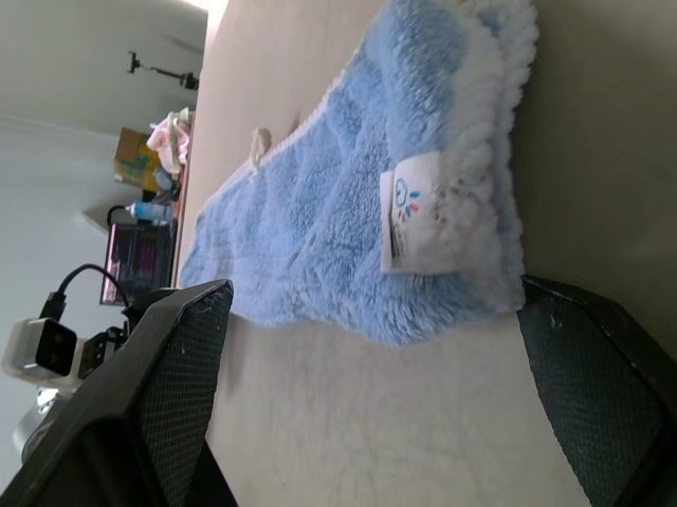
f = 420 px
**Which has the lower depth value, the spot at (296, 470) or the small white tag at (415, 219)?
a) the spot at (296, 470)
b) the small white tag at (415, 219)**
b

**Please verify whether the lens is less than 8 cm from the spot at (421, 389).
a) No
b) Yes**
a

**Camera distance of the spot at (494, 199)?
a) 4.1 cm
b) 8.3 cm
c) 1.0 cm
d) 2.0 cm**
b

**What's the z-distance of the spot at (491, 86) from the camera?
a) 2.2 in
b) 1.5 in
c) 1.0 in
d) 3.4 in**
d

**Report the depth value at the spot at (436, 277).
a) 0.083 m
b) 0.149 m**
a

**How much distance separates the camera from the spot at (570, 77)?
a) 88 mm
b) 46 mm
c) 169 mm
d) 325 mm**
a

